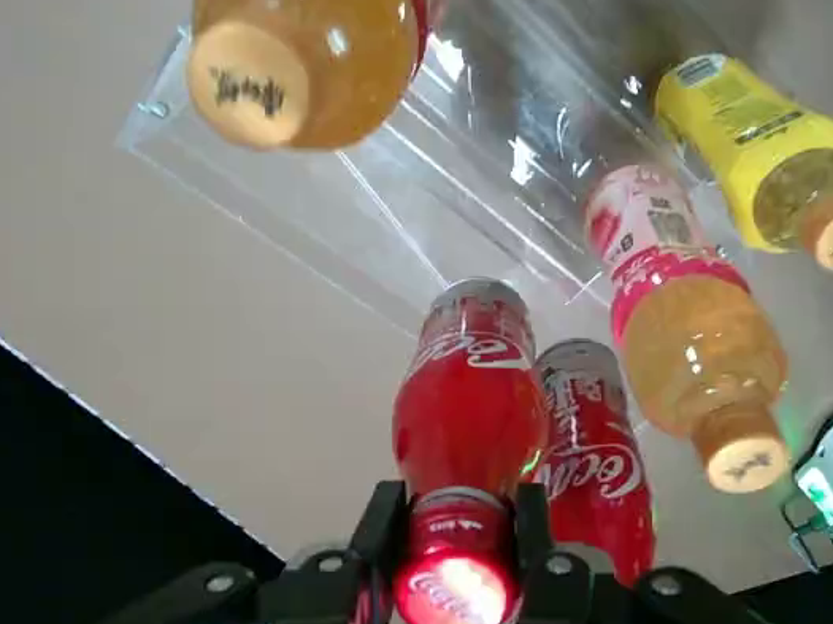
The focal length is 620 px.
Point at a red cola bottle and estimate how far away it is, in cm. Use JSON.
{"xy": [470, 424], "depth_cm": 16.2}
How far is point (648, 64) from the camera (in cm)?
42.0
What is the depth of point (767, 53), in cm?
41.6
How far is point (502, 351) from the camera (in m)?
0.19
